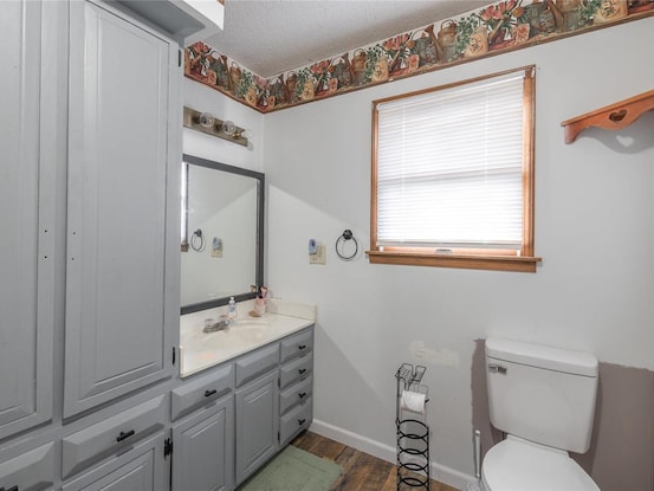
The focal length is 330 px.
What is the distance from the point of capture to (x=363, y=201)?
7.14 feet

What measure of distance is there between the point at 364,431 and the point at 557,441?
1131mm

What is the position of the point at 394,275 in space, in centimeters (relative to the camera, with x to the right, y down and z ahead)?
(43, 19, 205)

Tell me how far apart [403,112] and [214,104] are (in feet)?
4.19

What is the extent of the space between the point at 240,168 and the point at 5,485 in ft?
6.37

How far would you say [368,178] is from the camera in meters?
2.16

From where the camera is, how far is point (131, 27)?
1250 millimetres

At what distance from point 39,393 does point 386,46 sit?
7.84 ft

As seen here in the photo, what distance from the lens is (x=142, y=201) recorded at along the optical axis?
1286mm

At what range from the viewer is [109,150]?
1186 mm

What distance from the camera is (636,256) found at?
144 centimetres

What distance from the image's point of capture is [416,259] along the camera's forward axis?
196 cm

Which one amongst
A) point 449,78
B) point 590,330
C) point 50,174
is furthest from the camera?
point 449,78

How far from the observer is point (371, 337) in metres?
2.14

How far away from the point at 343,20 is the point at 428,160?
0.96 metres

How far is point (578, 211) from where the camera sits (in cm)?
155

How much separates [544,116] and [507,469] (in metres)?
1.65

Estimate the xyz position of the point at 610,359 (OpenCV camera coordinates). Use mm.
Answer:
(1336, 534, 1492)

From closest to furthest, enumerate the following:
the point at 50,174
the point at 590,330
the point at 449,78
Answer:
the point at 50,174, the point at 590,330, the point at 449,78

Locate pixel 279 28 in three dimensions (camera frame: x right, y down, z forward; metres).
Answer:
(-0.28, -1.32, 2.00)

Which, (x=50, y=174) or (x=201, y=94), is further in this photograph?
(x=201, y=94)

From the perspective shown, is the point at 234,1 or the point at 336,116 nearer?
the point at 234,1

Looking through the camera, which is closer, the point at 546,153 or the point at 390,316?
the point at 546,153
